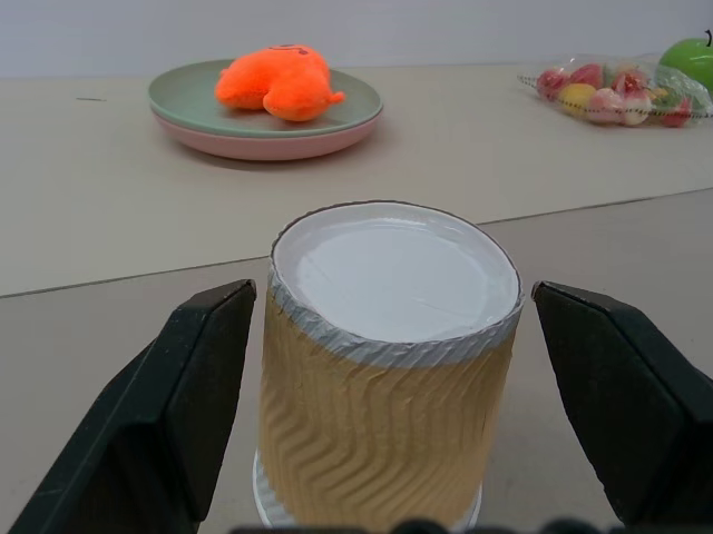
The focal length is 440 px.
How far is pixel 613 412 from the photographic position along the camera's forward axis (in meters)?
0.072

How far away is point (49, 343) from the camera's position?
0.567ft

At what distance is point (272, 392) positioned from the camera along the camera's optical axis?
0.091m

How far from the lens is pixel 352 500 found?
0.297ft

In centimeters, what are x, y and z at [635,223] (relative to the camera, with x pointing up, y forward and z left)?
(3.0, 28.1, -18.1)

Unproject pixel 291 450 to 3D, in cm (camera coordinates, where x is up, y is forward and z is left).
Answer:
(-3.9, 9.4, 1.4)

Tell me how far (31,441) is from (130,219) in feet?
0.457

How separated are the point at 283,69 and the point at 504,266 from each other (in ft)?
1.031

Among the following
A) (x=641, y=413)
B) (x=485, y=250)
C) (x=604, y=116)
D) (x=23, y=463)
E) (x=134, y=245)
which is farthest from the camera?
(x=604, y=116)

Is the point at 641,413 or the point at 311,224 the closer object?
the point at 641,413

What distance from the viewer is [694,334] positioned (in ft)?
0.646

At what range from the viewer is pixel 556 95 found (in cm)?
48.7

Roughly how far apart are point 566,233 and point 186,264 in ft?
0.717

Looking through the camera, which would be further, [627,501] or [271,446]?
[271,446]

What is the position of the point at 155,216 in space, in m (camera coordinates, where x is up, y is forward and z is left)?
(0.031, 0.253, 0.117)

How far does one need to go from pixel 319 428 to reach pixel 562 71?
0.540m

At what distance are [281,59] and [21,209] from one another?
0.215 meters

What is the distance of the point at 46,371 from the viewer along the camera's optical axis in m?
0.162

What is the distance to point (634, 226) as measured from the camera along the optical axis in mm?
277

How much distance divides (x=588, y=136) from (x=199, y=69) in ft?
1.204

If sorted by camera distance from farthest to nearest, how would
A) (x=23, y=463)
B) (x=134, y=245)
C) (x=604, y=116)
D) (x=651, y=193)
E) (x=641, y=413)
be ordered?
1. (x=604, y=116)
2. (x=651, y=193)
3. (x=134, y=245)
4. (x=23, y=463)
5. (x=641, y=413)

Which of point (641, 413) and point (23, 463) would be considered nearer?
point (641, 413)

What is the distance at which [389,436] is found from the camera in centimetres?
8.0
